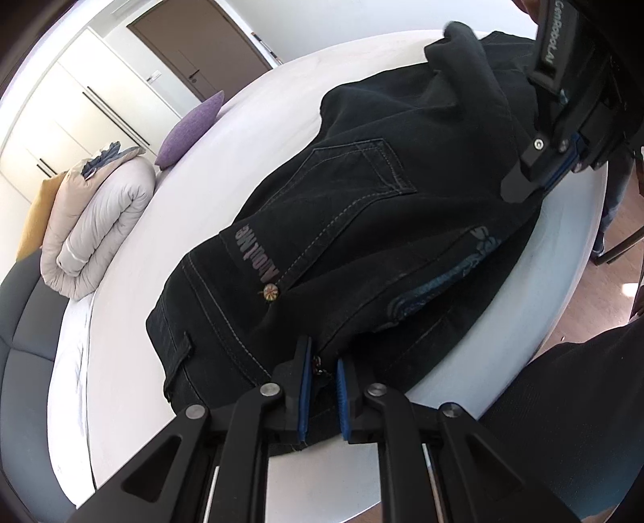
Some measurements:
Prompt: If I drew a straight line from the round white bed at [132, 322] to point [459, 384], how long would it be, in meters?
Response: Roughly 0.52 metres

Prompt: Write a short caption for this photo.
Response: Robot grippers handling dark clothing on a bed

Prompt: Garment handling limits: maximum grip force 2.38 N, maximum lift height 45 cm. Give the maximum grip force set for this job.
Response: The maximum grip force is 2.38 N.

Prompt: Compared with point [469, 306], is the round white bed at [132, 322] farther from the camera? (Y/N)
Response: Y

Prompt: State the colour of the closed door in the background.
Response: The door is brown.

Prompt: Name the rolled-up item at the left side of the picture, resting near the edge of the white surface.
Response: It is a rolled-up quilt or blanket in pale grey and beige.

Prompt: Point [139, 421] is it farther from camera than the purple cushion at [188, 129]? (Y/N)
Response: N

